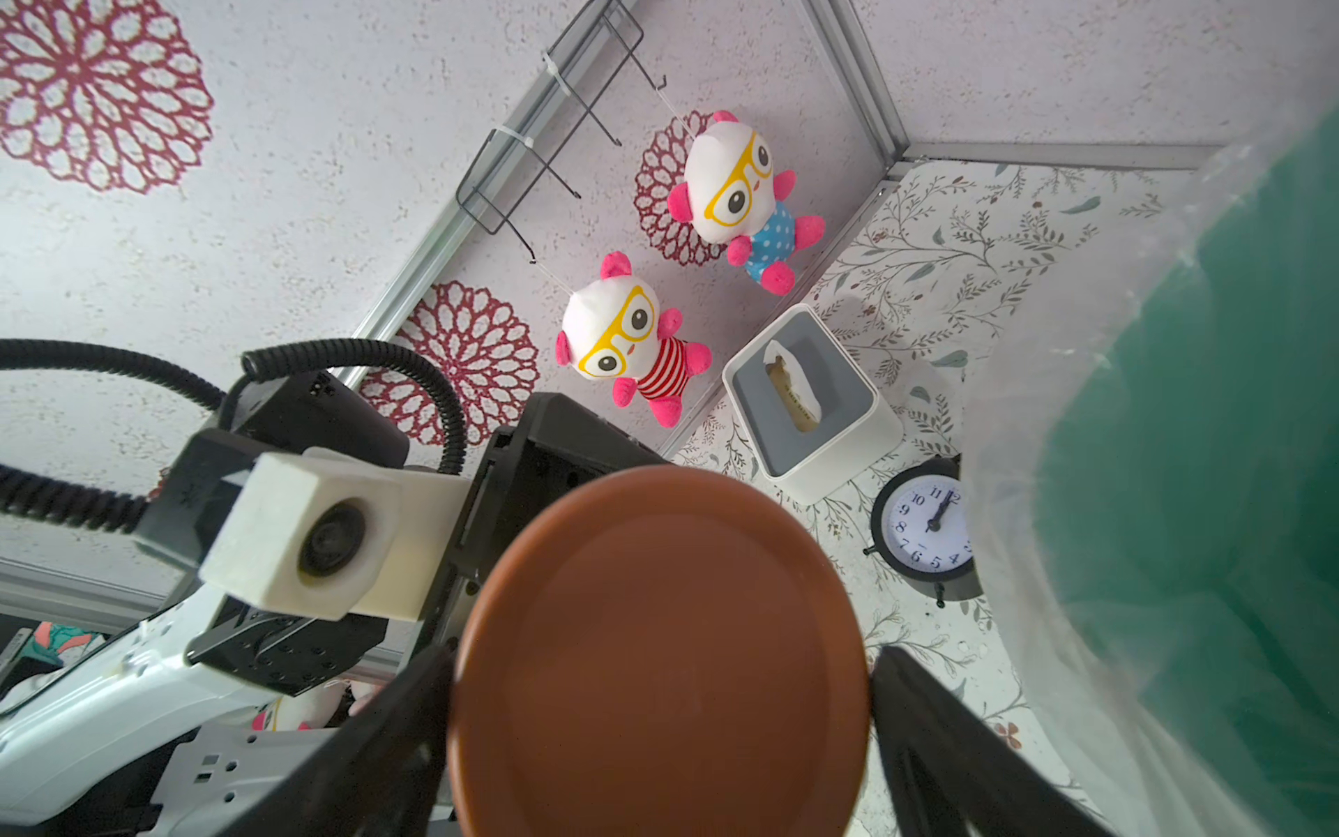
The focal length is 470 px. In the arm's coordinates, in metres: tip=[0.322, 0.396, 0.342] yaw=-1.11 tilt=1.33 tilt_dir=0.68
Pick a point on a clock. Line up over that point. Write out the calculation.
Clock: at (932, 525)
Where the gripper would land: (667, 676)
Error right in the picture ≈ 0.012 m
Error up in the picture ≈ 0.161 m
Picture right, in the arm's axes = (cos(yaw), sin(yaw)) = (cos(-1.11), sin(-1.11)) = (0.445, -0.896)
Picture up, in the arm's axes = (-sin(yaw), cos(yaw)) = (0.896, 0.445)
Move = error right * picture right + error up * picture up = 0.012 * (0.445, -0.896) + 0.161 * (0.896, 0.445) = (0.150, 0.061) m
Goal = tip + move = (0.322, 0.396) + (0.150, 0.061) = (0.472, 0.457) m
Distance to move = sqrt(0.150^2 + 0.061^2) = 0.162 m
Lined up before the move (within 0.02 m)? 0.162 >= 0.02, so no
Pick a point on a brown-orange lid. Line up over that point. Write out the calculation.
Brown-orange lid: at (660, 653)
Where the gripper would land: (667, 676)
Error right in the picture ≈ 0.009 m
Error up in the picture ≈ -0.001 m
Picture right, in the arm's axes = (cos(yaw), sin(yaw)) = (cos(-1.11), sin(-1.11)) = (0.445, -0.896)
Picture up, in the arm's axes = (-sin(yaw), cos(yaw)) = (0.896, 0.445)
Move = error right * picture right + error up * picture up = 0.009 * (0.445, -0.896) + (-0.001) * (0.896, 0.445) = (0.003, -0.009) m
Goal = tip + move = (0.322, 0.396) + (0.003, -0.009) = (0.325, 0.387) m
Distance to move = sqrt(0.003^2 + (-0.009)^2) = 0.009 m
Lined up before the move (within 0.02 m)? 0.009 < 0.02, so yes
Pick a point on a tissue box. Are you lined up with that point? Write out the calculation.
Tissue box: at (811, 405)
Where the gripper would land: (667, 676)
Error right in the picture ≈ -0.041 m, after correcting for the viewing angle (in raw pixels, the point is right of the landing spot)
Error up in the picture ≈ 0.293 m
Picture right, in the arm's axes = (cos(yaw), sin(yaw)) = (cos(-1.11), sin(-1.11)) = (0.445, -0.896)
Picture up, in the arm's axes = (-sin(yaw), cos(yaw)) = (0.896, 0.445)
Move = error right * picture right + error up * picture up = -0.041 * (0.445, -0.896) + 0.293 * (0.896, 0.445) = (0.244, 0.167) m
Goal = tip + move = (0.322, 0.396) + (0.244, 0.167) = (0.566, 0.563) m
Distance to move = sqrt(0.244^2 + 0.167^2) = 0.296 m
Lined up (within 0.02 m)? 0.296 >= 0.02, so no
